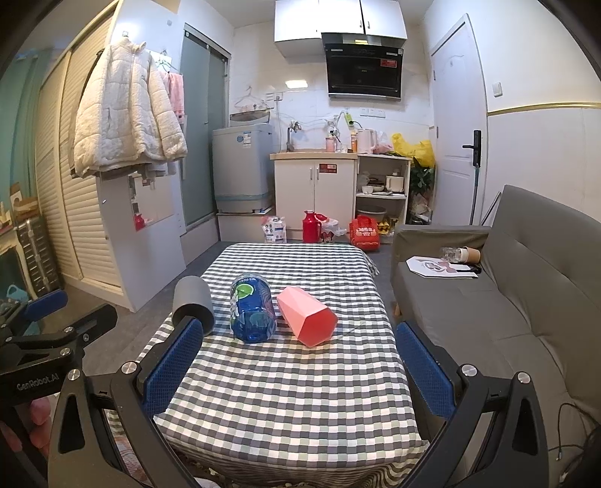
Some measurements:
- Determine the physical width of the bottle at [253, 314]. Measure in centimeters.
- 6.4 cm
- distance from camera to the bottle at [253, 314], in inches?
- 12.3 in
